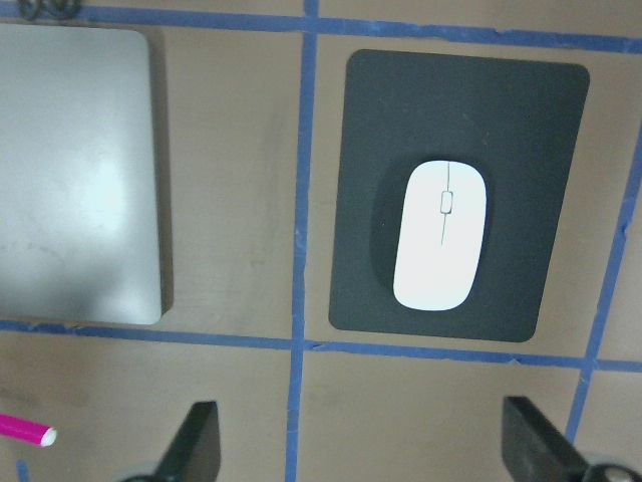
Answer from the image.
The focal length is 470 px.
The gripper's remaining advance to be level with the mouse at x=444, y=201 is 17.0 cm.
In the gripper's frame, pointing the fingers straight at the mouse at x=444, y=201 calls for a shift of 7.2 cm right and 6.7 cm up.
